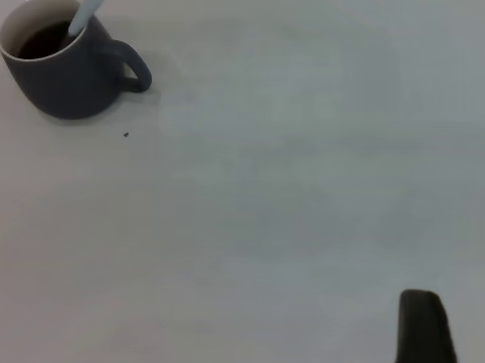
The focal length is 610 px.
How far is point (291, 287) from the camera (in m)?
0.50
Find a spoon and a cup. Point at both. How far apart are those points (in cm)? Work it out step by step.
Spoon: at (87, 11), depth: about 53.1 cm
Cup: at (65, 70), depth: about 53.8 cm
Gap in the image plane: about 5.4 cm
Depth gap = 53.8 - 53.1 = 0.7 cm
Total distance = sqrt(gap in the image plane^2 + depth gap^2) = sqrt(5.4^2 + 0.7^2) = 5.4 cm
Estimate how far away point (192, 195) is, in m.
0.55
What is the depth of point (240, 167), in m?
0.56
